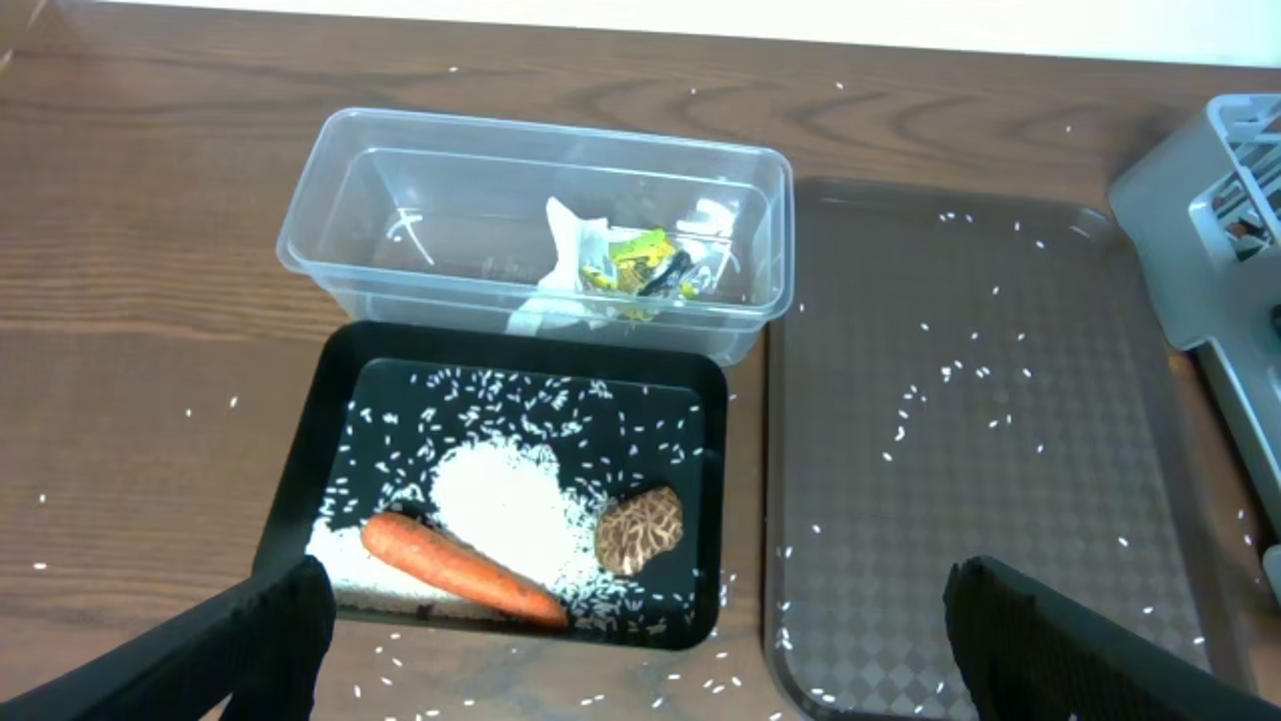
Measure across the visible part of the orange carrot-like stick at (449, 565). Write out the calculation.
Real size ≈ 13.6 cm
Opposite edges: (366, 524), (567, 625)
Size in the image = √((567 - 366)² + (625 - 524)²) = 225 px
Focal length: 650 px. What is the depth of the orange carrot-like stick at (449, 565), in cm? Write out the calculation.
Depth = focal length · real size / size in the image = 650 · 13.6 / 225 = 39.3 cm
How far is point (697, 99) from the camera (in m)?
0.593
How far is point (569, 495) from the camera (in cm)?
43.3
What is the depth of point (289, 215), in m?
0.404
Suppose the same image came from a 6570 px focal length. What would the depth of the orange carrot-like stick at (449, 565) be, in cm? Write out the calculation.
Depth = focal length · real size / size in the image = 6570 · 13.6 / 225 = 397.1 cm
